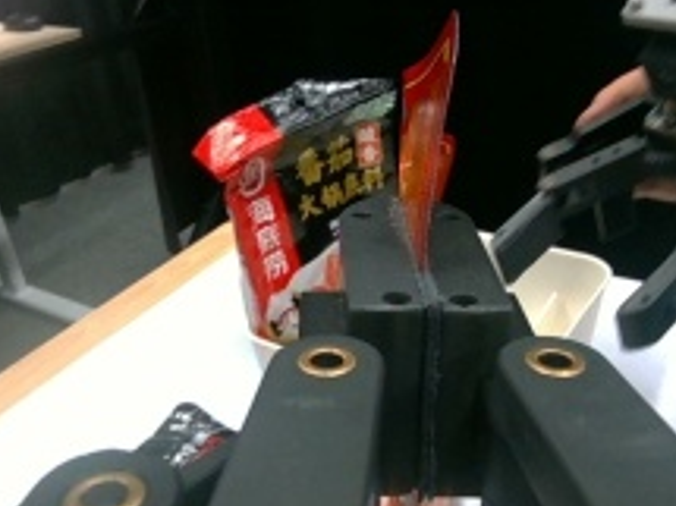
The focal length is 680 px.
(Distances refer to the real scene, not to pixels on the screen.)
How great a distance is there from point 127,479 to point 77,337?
590 millimetres

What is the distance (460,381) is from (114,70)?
2.827 metres

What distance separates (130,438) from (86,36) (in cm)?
116.3

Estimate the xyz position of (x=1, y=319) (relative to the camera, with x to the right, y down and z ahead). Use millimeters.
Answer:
(-933, 185, 1906)

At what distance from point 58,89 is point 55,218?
0.471 metres

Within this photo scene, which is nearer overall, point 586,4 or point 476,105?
point 586,4

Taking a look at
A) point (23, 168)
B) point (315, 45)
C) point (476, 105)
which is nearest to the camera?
point (476, 105)

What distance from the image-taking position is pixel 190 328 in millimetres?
596

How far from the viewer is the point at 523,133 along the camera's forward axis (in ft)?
3.922

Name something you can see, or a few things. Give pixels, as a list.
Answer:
- film (429,130)

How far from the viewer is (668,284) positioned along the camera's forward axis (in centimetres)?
24.6

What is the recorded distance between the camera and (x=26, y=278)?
2.066 metres

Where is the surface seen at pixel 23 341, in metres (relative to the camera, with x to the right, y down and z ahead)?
(-0.828, 0.234, 1.805)

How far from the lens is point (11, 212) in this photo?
244.9 cm

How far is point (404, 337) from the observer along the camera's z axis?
87 millimetres

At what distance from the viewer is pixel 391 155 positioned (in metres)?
0.508

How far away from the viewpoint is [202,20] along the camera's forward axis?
149.4 cm

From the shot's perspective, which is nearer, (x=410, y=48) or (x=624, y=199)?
(x=624, y=199)
